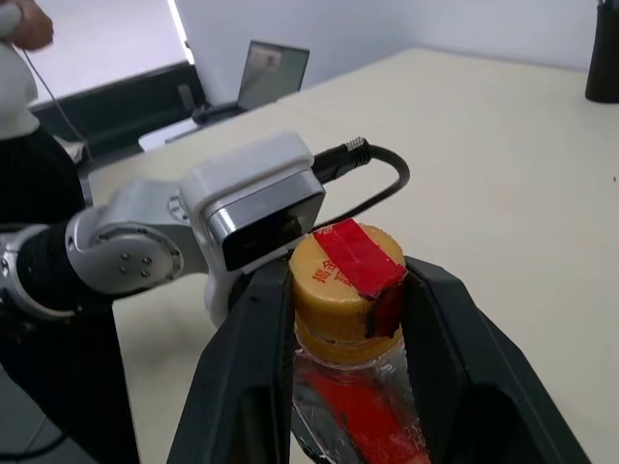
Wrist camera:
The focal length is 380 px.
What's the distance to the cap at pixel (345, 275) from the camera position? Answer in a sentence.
The camera is separated from the cap at pixel (345, 275) by 8.7 cm.
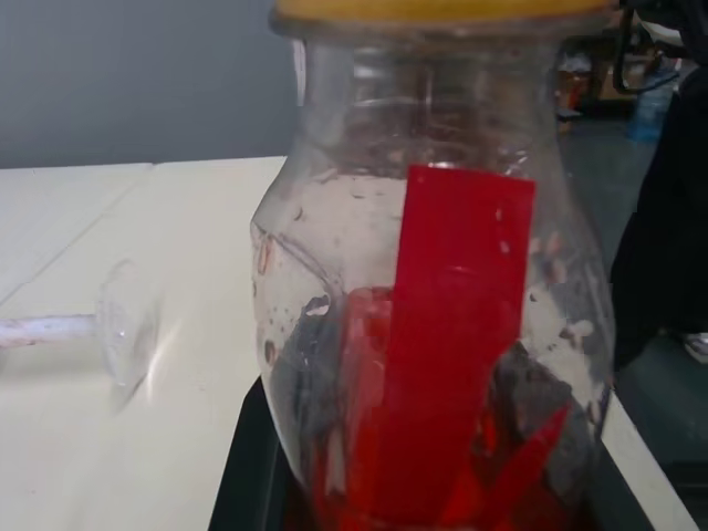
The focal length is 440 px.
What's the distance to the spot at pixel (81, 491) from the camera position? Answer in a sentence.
The camera is separated from the spot at pixel (81, 491) by 18.9 cm.
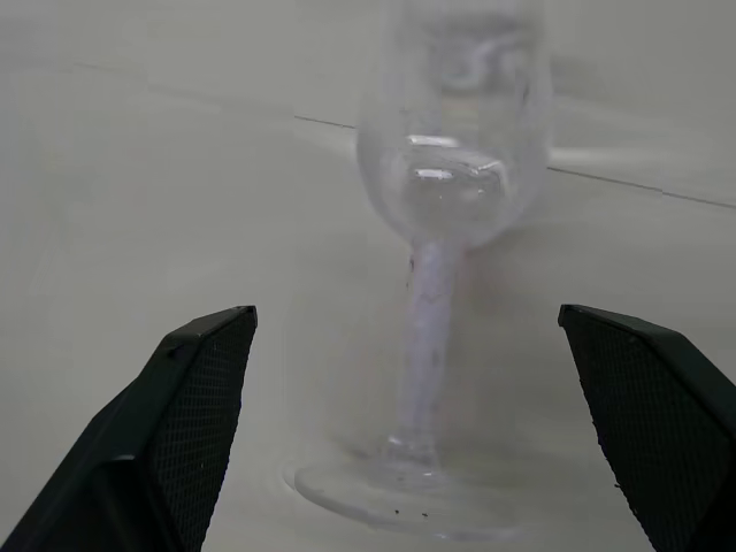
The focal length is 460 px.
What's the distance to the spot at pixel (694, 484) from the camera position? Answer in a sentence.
The camera is separated from the spot at pixel (694, 484) by 6.2 cm.
